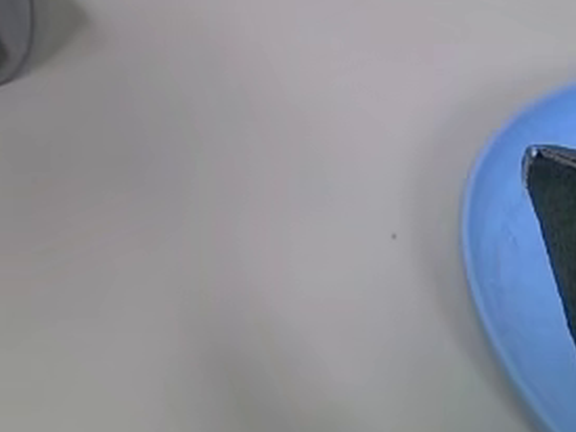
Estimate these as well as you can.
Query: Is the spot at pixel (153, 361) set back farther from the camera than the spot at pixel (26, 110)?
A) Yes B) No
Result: B
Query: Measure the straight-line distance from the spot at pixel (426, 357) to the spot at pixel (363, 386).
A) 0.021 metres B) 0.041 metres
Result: A
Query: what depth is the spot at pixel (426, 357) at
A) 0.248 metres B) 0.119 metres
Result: A
